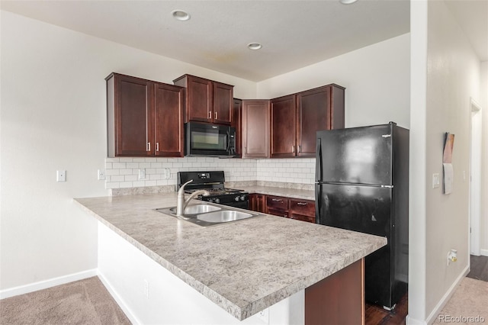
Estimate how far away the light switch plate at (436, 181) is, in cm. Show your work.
Edges: (436, 173), (436, 188)
Physical size ≈ 12.6 cm
Apparent size = 188 - 173 = 15 px
Focal length ≈ 270 px
Depth = focal length * physical size / apparent size = 270 * 12.6 / 15 = 226.8 cm
